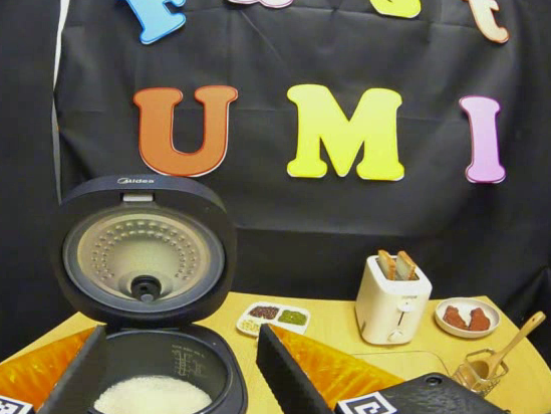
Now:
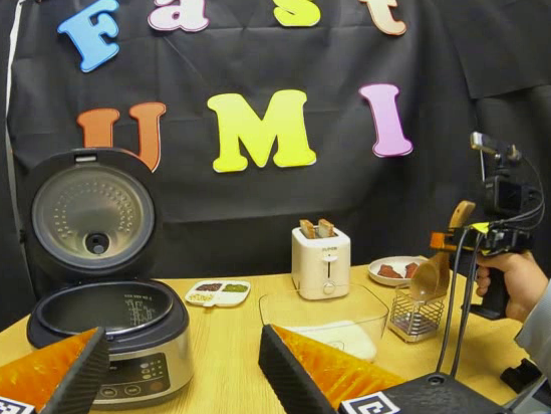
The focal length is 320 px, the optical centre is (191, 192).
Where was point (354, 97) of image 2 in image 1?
[453, 108]
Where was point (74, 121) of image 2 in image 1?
[130, 99]
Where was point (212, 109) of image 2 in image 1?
[292, 100]
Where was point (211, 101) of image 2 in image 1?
[291, 92]
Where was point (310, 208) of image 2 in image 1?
[389, 230]
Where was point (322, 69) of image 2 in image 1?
[421, 70]
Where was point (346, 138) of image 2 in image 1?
[439, 154]
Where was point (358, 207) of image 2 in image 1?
[439, 234]
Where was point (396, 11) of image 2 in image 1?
[498, 16]
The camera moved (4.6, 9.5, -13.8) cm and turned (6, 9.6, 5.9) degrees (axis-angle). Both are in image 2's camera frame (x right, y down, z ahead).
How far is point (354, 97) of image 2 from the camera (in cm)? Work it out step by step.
Same point in image 1: (453, 108)
Lens distortion: too large to triangulate
Depth by eye ≈ 95.6 cm
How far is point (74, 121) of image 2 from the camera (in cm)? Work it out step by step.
Same point in image 1: (130, 99)
Lens distortion: too large to triangulate
Depth by eye ≈ 105.9 cm
